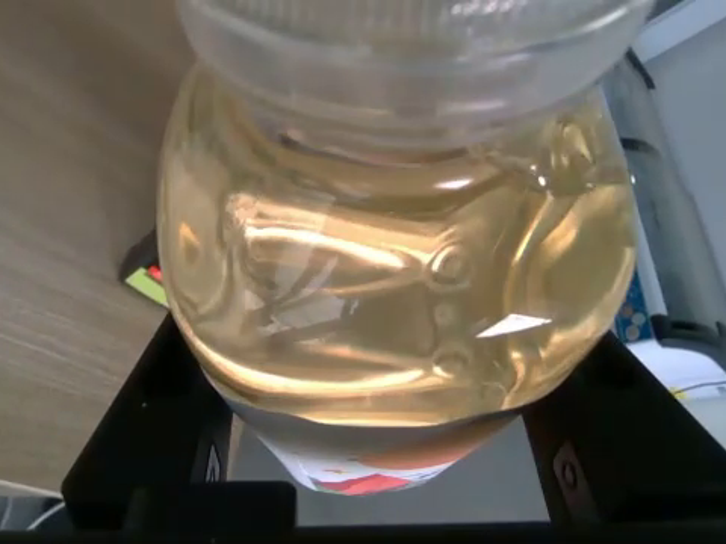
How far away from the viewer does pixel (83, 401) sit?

approx. 32.1 centimeters

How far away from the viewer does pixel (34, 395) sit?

approx. 30.0 centimeters

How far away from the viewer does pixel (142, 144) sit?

approx. 41.3 centimeters

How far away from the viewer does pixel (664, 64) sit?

approx. 233.6 centimeters

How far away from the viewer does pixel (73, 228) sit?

approx. 34.8 centimeters

